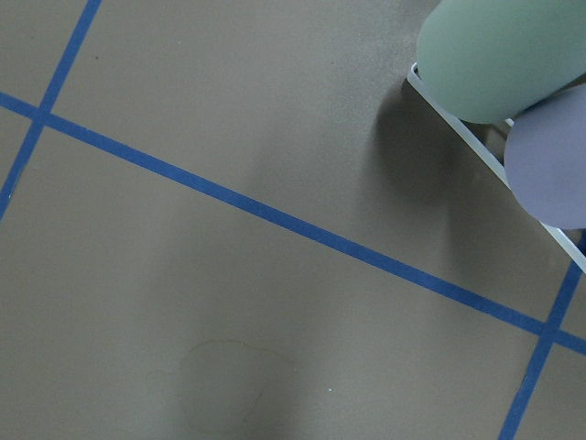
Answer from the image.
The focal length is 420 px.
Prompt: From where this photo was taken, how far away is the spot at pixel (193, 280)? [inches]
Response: Looks like 11.9 in.

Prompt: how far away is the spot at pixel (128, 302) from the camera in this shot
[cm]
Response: Maybe 30.4 cm.

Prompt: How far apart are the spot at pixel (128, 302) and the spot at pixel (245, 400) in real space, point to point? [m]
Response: I get 0.109 m.

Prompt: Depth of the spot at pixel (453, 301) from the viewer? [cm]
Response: 29.4 cm from the camera.

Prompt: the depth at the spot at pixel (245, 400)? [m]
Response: Maybe 0.297 m.

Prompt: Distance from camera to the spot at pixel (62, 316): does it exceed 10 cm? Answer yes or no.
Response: Yes.

